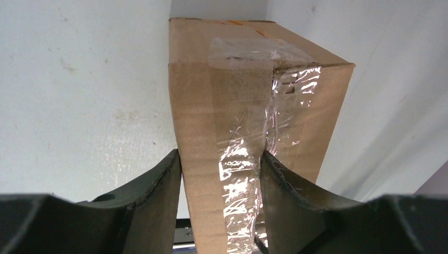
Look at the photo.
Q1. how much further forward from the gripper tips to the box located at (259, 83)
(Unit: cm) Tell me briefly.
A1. Approximately 0.5 centimeters.

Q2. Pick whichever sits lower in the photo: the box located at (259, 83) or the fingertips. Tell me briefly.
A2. The fingertips are lower in the photo.

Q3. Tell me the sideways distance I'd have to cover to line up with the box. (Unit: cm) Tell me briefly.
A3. Looks like 1.9 centimeters right.

